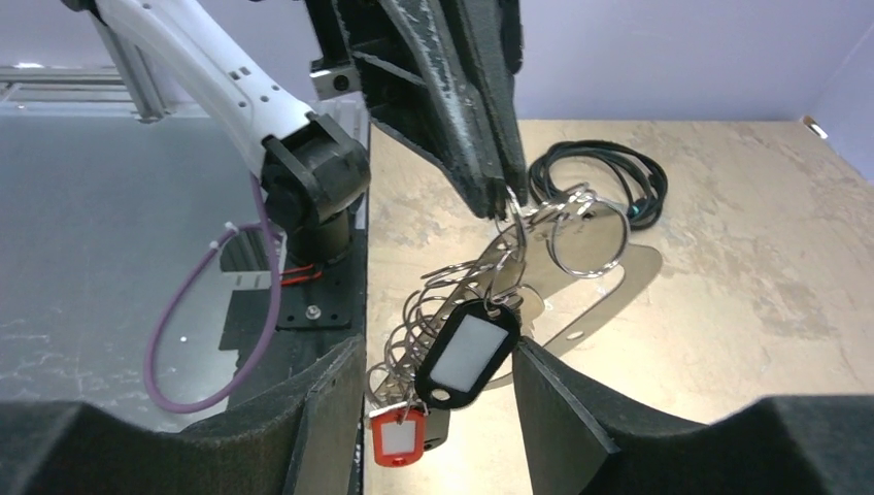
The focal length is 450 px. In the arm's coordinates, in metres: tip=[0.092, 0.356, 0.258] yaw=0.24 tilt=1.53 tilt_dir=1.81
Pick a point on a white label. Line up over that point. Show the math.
White label: at (469, 353)
Where the gripper would land: (439, 332)
Gap right in the image ≈ 0.009 m
Gap up in the image ≈ -0.015 m
Image right, in the arm's axes = (cos(yaw), sin(yaw)) = (cos(0.24), sin(0.24)) = (0.971, 0.238)
Image up, in the arm's axes = (-sin(yaw), cos(yaw)) = (-0.238, 0.971)
Move = gap right * image right + gap up * image up = 0.009 * (0.971, 0.238) + (-0.015) * (-0.238, 0.971) = (0.012, -0.012) m
Goal = tip + move = (0.092, 0.356) + (0.012, -0.012) = (0.104, 0.344) m
Length of the move = sqrt(0.012^2 + (-0.012)^2) = 0.017 m
Lined up to begin with (within 0.02 m)? 0.017 < 0.02, so yes
